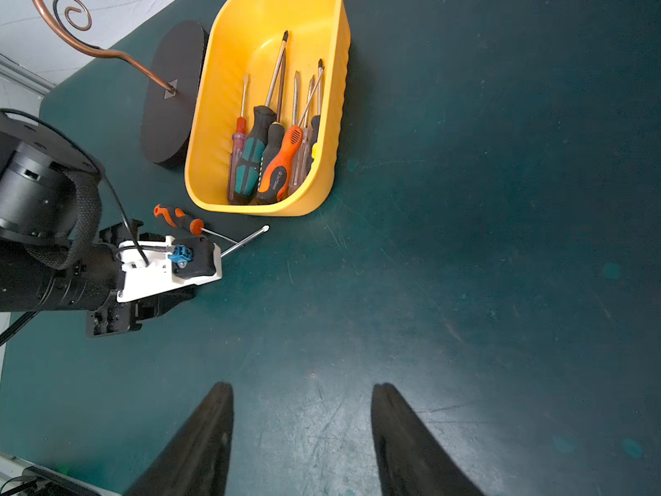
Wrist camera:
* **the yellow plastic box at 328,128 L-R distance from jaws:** right by 3.5 centimetres
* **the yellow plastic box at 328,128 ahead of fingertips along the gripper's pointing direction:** 22.0 centimetres
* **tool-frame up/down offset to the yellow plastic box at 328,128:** up by 6.2 centimetres
